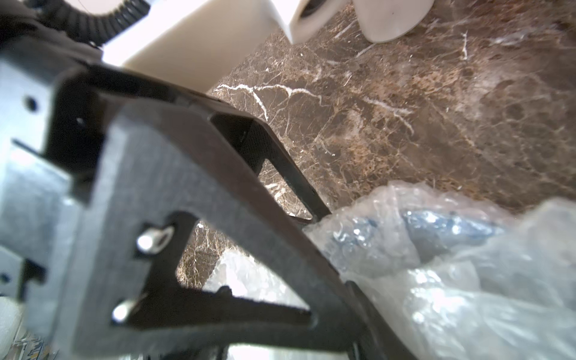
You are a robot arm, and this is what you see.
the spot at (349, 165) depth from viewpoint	18.0 cm
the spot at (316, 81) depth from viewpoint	24.4 cm
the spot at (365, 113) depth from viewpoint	18.7 cm
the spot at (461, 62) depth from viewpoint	15.0 cm
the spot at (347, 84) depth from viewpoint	21.2 cm
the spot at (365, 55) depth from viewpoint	21.0 cm
